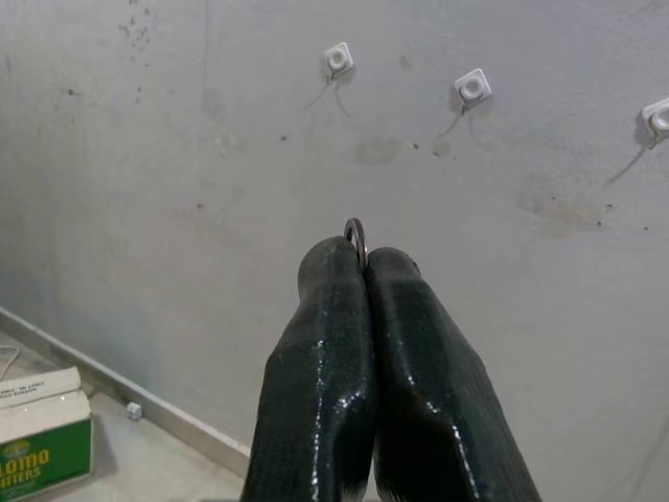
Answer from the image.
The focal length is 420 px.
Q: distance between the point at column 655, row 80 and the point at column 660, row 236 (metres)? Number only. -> 0.197
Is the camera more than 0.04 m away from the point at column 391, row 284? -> yes
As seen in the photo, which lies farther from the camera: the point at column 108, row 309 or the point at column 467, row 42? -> point at column 108, row 309
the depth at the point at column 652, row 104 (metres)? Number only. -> 0.524
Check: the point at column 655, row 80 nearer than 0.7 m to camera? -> yes
